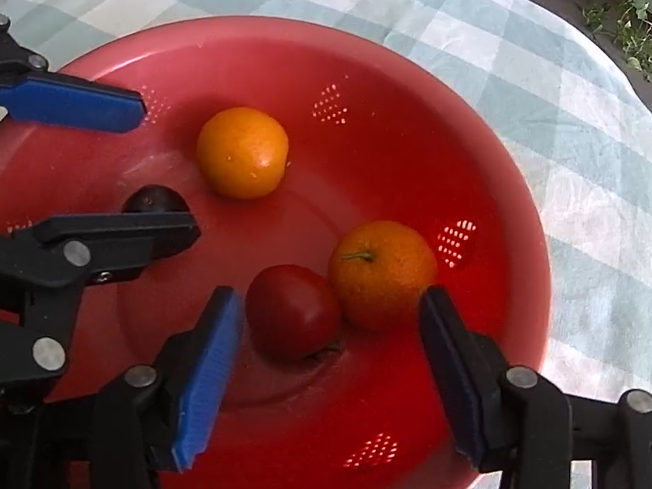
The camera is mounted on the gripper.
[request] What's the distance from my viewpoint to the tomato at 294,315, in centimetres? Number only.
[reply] 13.1
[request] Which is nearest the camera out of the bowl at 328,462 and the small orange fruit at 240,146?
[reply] bowl
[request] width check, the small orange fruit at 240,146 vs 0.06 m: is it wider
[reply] No
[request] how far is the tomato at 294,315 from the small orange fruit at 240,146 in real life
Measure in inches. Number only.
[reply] 2.7
